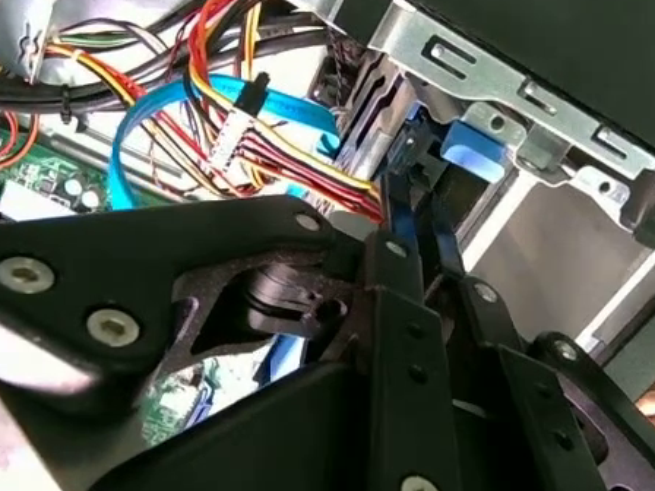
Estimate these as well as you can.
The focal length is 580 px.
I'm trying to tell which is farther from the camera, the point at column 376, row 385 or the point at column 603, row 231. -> The point at column 603, row 231.
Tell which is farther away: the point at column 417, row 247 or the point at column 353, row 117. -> The point at column 353, row 117.
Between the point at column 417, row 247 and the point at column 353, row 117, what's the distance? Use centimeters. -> 9.6 centimeters.
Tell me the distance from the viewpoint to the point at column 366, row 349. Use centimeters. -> 8.8 centimeters.
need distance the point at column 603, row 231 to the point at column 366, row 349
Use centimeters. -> 14.8 centimeters.
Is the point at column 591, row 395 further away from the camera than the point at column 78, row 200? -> No.
